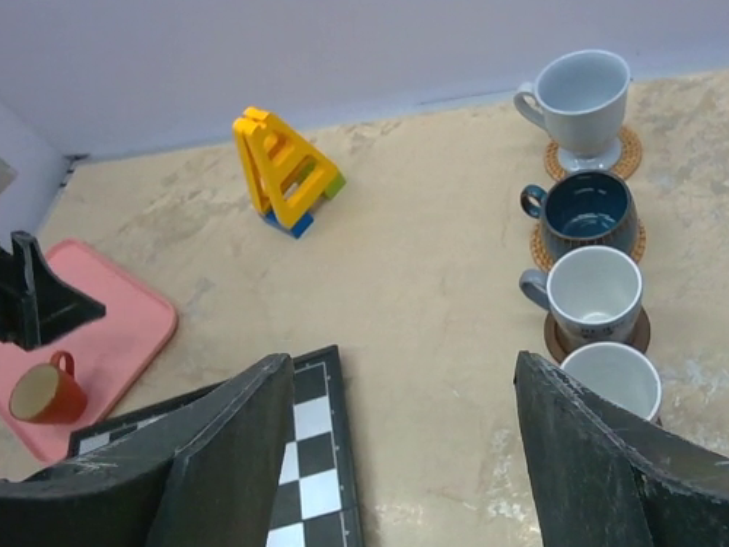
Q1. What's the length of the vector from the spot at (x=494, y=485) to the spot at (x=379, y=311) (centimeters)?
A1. It's about 21.2 cm.

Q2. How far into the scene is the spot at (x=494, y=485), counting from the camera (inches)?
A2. It's roughly 18.0 in from the lens.

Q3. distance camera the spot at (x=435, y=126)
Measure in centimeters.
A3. Looks like 71.6 cm.

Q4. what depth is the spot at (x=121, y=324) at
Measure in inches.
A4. The depth is 28.4 in.

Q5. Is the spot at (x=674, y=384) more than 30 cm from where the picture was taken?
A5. yes

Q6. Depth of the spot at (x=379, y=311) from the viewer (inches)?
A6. Maybe 23.4 in.

